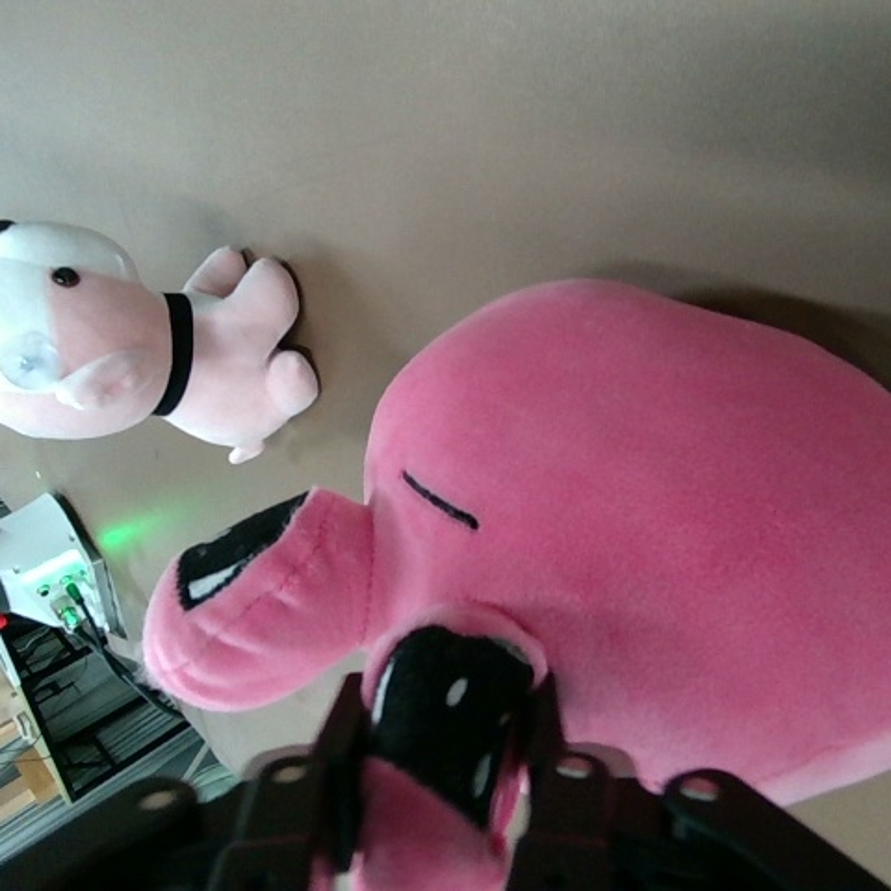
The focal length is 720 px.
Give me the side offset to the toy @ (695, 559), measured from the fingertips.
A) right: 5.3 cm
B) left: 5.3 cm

A

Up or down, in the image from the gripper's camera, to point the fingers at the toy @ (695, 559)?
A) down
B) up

B

